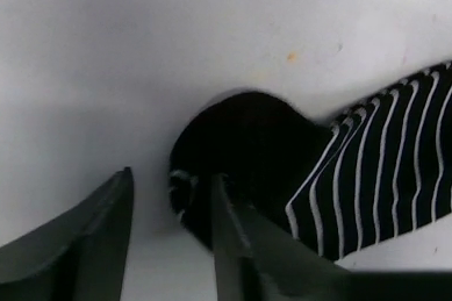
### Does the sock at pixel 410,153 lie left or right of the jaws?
right

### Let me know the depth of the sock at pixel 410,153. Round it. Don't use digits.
twenty centimetres

